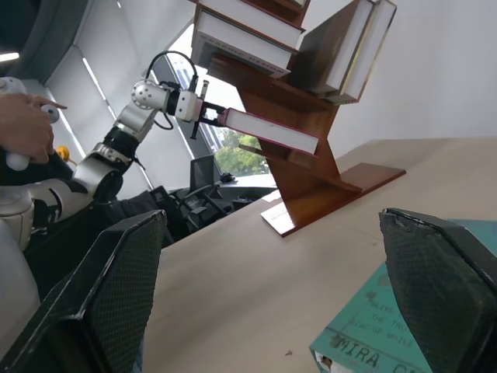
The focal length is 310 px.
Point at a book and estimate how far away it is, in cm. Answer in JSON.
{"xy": [272, 130], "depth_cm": 49.5}
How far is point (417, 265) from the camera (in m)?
0.078
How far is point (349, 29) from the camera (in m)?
0.474
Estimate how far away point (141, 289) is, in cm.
7.8
